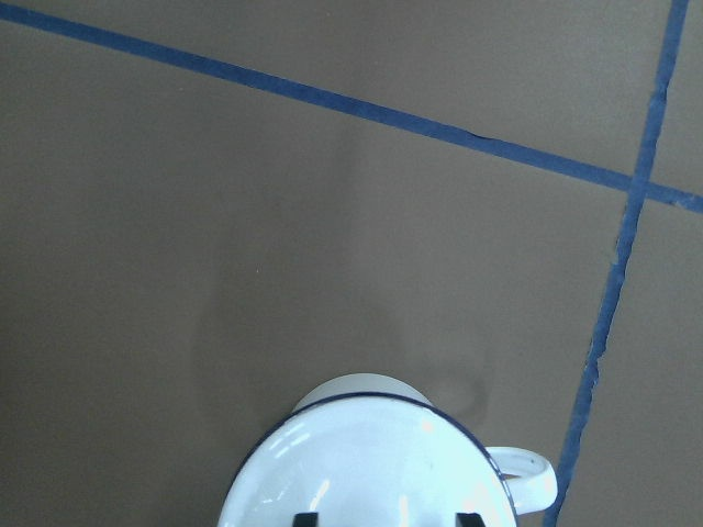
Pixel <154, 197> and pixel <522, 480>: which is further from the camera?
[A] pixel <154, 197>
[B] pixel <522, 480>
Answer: A
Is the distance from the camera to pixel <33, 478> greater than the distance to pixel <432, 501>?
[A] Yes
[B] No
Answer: A
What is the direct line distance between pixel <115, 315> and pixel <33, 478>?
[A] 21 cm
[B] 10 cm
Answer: B
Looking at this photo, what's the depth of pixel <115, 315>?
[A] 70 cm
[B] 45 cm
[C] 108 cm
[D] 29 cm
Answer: D
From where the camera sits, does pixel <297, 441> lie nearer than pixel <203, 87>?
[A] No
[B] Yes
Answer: B
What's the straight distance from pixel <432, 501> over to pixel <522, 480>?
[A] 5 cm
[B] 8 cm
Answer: B
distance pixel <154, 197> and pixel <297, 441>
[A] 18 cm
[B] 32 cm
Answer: A
